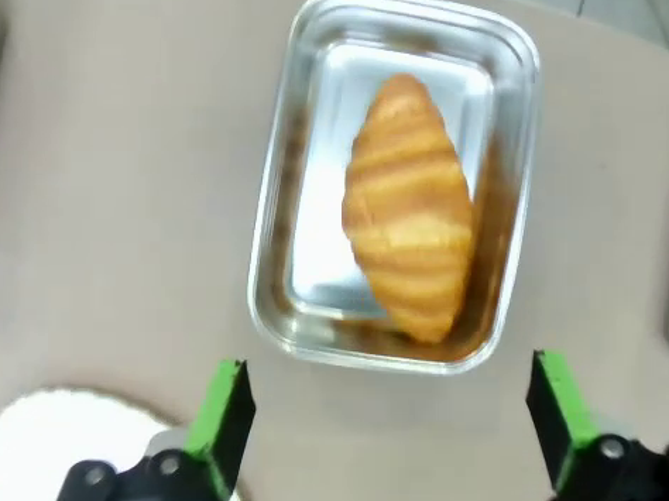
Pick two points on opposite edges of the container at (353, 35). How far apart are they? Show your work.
Physical size ≈ 12.9 cm
Opposite edges: (265, 162), (527, 205)
Size in pixels = sqrt((527 - 265)^2 + (205 - 162)^2) = 266 px
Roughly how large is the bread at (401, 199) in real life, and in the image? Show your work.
Physical size ≈ 12.7 cm
Opposite edges: (369, 108), (449, 329)
Size in pixels = sqrt((449 - 369)^2 + (329 - 108)^2) = 235 px
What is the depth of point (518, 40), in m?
0.241
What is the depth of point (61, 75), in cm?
28.0
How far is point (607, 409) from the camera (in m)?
0.311
